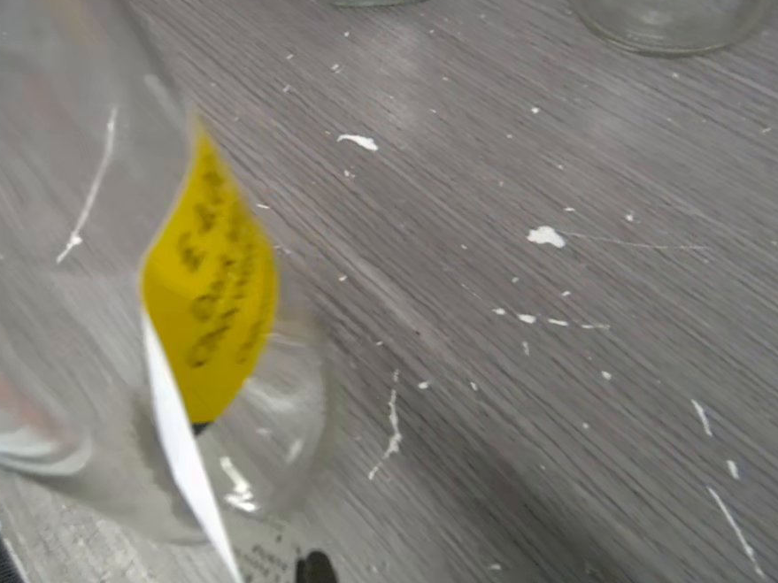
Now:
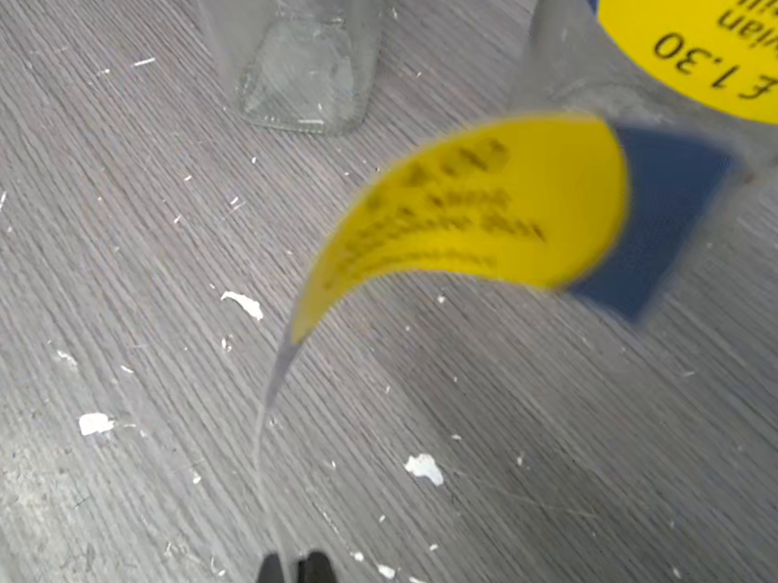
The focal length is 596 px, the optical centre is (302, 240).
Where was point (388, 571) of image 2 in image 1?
[528, 318]
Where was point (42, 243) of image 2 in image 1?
[168, 124]
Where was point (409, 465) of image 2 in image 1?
[531, 237]
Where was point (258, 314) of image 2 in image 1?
[373, 147]
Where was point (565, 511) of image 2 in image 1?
[677, 248]
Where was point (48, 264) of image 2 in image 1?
[177, 140]
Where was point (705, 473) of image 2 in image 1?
out of view
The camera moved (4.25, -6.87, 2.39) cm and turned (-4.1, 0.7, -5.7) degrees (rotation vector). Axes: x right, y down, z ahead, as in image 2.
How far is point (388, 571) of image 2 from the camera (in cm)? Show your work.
Match in image 1: (528, 318)
Lens distortion: small, but non-square pixels can throw off triangulation
Depth ≈ 16.3 cm
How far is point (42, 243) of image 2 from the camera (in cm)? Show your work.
Match in image 1: (168, 124)
Lens distortion: small, but non-square pixels can throw off triangulation
Depth ≈ 21.9 cm
